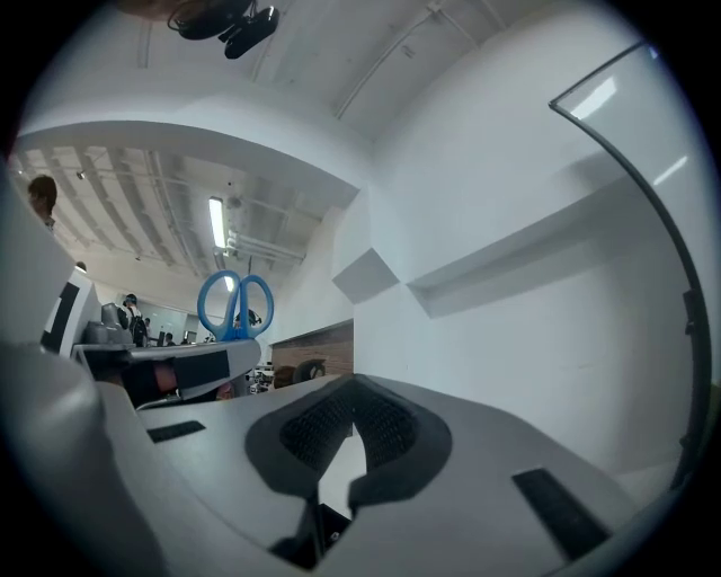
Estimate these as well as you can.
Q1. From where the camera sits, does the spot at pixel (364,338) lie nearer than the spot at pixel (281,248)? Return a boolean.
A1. True

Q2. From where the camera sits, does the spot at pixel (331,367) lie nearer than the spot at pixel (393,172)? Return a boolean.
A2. False

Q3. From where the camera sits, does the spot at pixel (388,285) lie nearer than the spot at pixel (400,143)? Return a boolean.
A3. True

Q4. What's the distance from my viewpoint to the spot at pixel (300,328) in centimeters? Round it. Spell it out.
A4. Two hundred thirteen centimetres.

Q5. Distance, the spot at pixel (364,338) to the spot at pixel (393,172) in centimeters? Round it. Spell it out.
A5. One hundred ten centimetres.

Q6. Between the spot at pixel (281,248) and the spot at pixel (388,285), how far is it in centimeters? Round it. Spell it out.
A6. Two hundred thirty-six centimetres.

